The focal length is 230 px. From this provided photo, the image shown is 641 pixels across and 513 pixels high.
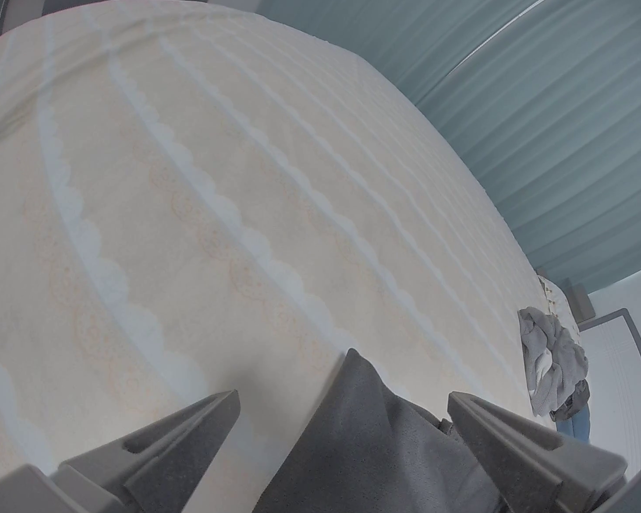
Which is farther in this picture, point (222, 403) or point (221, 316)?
point (221, 316)

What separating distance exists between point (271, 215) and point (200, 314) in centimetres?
8.2

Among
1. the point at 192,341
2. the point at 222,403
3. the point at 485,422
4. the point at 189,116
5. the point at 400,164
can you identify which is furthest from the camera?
the point at 400,164

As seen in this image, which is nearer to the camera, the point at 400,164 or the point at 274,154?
the point at 274,154

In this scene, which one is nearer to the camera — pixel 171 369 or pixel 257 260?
pixel 171 369

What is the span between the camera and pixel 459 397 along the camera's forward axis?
0.234ft

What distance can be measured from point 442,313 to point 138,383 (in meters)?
0.248

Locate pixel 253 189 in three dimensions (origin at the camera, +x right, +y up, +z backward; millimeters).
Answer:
(-49, 49, -161)

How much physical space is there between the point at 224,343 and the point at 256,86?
284 millimetres

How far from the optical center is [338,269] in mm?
165

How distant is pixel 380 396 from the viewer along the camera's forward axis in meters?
0.119

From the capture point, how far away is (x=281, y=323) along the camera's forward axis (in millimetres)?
123

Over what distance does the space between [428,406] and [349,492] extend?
0.323 feet

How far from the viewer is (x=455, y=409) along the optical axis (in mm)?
70

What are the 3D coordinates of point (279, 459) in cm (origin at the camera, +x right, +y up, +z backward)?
(-2.2, -9.7, -8.4)

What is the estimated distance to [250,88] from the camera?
0.232m

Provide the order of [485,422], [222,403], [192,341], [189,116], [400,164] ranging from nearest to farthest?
1. [485,422]
2. [222,403]
3. [192,341]
4. [189,116]
5. [400,164]

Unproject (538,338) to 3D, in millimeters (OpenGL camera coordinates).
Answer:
(443, -153, -319)

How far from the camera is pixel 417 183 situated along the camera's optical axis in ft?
1.135

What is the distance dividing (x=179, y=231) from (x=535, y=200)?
1.656m

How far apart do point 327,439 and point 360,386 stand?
0.035 m

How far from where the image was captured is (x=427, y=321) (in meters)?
0.191

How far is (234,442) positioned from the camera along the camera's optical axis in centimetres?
8.0
